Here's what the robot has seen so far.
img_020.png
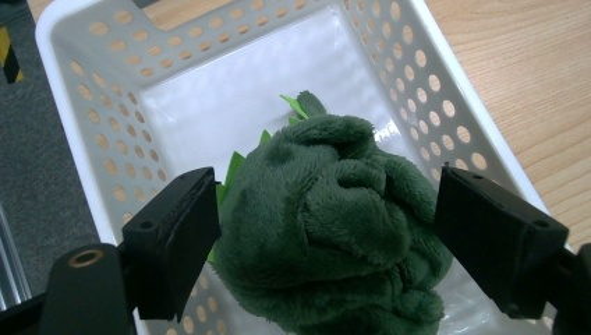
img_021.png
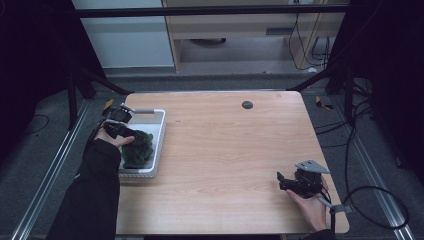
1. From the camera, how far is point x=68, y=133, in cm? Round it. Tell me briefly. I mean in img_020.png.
Approximately 13 cm.
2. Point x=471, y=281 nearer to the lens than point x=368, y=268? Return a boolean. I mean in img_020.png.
False
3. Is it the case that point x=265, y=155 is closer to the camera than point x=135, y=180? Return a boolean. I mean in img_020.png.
True
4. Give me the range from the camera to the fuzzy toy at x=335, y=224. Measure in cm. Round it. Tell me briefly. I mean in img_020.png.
Roughly 10 cm.
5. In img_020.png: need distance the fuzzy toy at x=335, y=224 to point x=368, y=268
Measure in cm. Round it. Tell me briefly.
Estimated: 2 cm.
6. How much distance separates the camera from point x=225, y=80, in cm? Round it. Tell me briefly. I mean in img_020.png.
Its depth is about 21 cm.
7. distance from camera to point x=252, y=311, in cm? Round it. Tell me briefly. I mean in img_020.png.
About 14 cm from the camera.
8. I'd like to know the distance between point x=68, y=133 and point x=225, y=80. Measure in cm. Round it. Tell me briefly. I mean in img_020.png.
Straight line: 11 cm.
